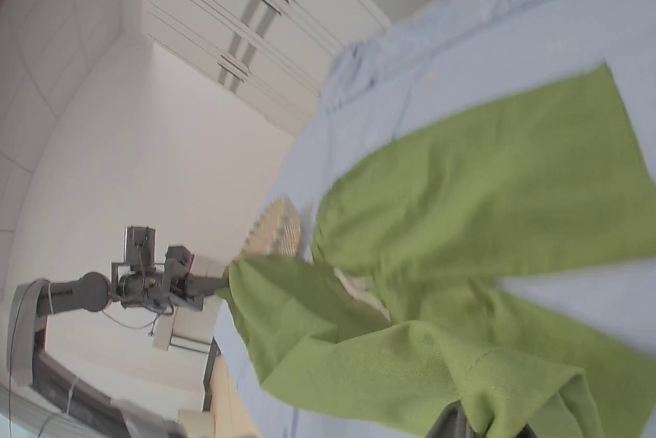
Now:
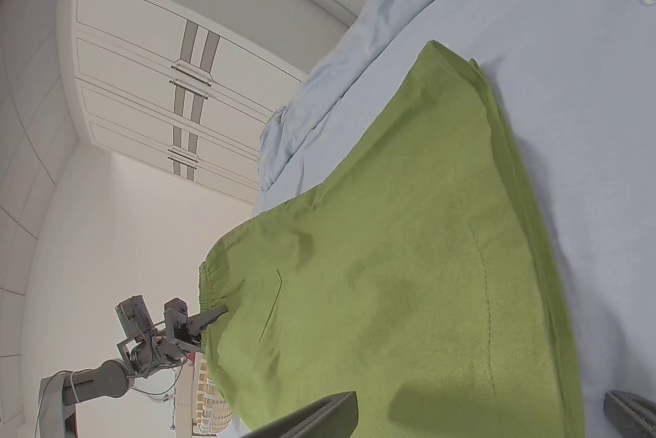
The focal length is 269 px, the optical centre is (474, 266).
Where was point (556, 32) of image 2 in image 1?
[655, 64]
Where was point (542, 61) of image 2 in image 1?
[646, 77]
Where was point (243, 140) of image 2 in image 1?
[301, 65]
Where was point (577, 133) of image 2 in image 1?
out of view
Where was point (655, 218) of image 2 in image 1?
out of view
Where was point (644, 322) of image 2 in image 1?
out of view
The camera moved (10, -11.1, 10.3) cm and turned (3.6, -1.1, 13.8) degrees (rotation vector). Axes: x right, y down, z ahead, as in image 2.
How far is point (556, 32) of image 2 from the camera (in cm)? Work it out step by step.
Match in image 1: (655, 64)
Lens distortion: too large to triangulate
Depth by eye: about 13.2 cm
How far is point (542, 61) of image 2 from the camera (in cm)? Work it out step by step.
Match in image 1: (646, 77)
Lens distortion: too large to triangulate
Depth by eye: about 13.2 cm
